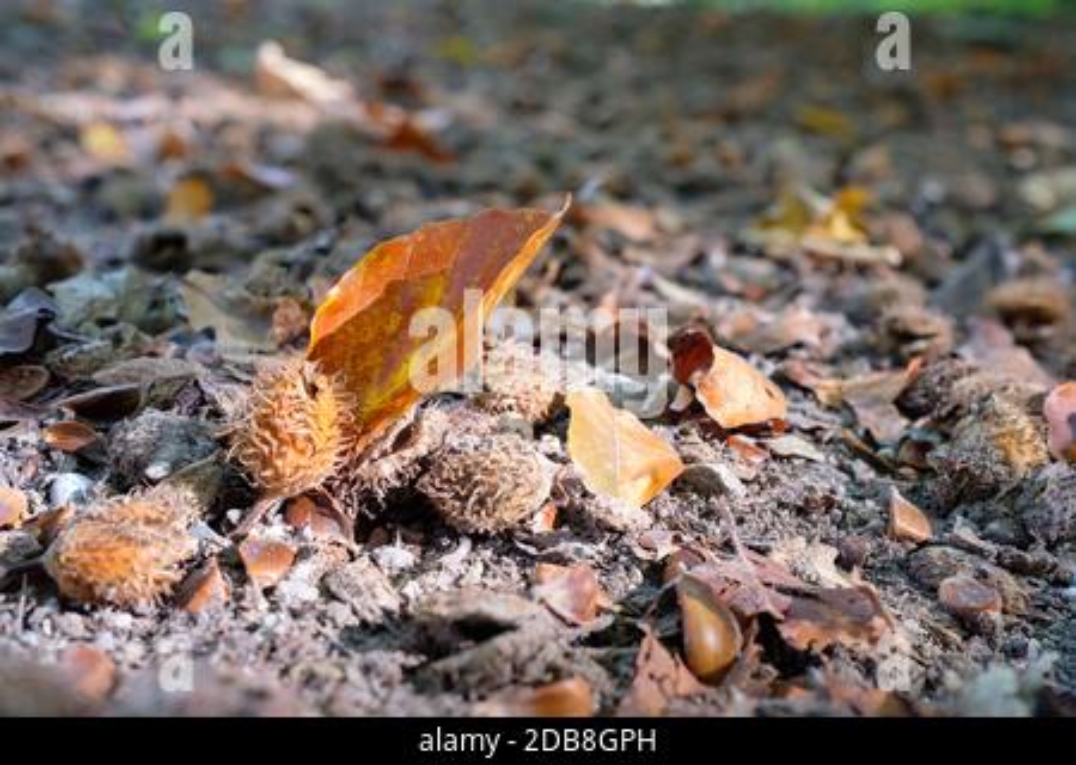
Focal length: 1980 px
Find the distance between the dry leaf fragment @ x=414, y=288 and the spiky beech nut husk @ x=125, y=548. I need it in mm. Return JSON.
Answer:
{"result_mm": 62}
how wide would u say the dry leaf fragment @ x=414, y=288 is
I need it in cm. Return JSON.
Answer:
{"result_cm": 2.5}
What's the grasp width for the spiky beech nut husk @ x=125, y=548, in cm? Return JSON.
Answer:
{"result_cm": 1.7}
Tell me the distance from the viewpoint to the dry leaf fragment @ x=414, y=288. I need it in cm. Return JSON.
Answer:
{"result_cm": 32.1}
